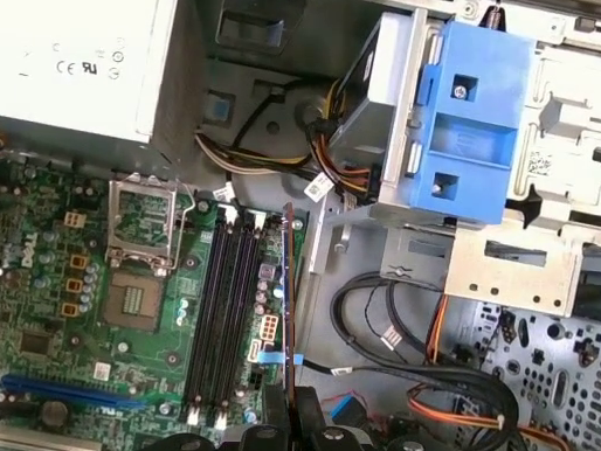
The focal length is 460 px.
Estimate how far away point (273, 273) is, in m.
0.34
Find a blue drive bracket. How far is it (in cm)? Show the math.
Pixel: (467, 118)
Opposite edges: (449, 214), (483, 28)
Apparent size = sqrt((483 - 449)^2 + (214 - 28)^2) = 189 px
Actual size ≈ 8.1 cm
Depth = focal length * actual size / apparent size = 460 * 8.1 / 189 = 19.7 cm
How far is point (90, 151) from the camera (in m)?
0.27
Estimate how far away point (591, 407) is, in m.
0.24
